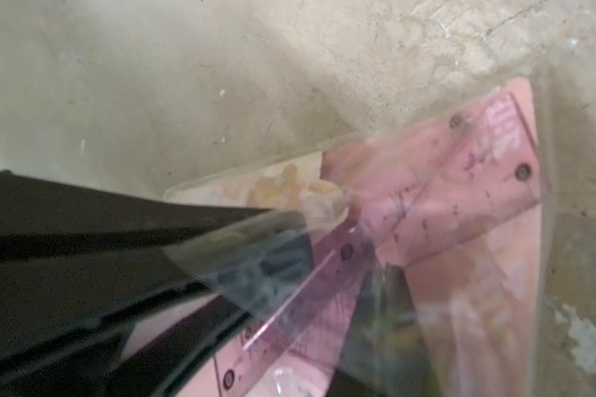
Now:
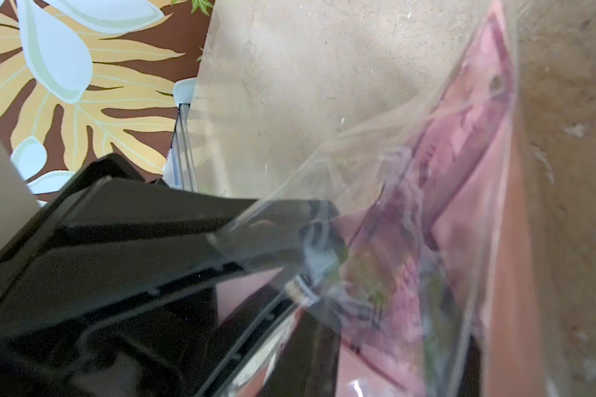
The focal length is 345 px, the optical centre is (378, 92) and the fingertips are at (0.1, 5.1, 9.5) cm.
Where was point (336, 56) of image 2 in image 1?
[216, 18]
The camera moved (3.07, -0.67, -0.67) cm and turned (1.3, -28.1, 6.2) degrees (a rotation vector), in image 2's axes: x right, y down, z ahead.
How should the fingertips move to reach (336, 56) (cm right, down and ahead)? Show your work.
Match in image 1: (216, 18)
Lens distortion: small
Corrected for the turn = (216, 18) rotated by (-1.3, 28.1, -6.2) degrees = (390, 40)
Shift in x = 390 - 336 = 54 px
Pixels from centre = 390 - 378 = 12 px
Depth = (focal length × move right - pixels from centre × move ahead) / shift = (345 × 3.07 - 12 × (-0.67)) / 54 = (1059.15 - (-8.04)) / 54 = 1067.19 / 54 = 19.8 cm
Right of the camera ≈ -2.4 cm
Down from the camera ≈ -1.9 cm
From the fingertips = (right, down, depth) - fingertips = (-2.4, -1.9, 19.8) - (0.1, 5.1, 9.5) = (-2.5, -7.0, 10.3) cm
Is that point where the fingertips would close? no
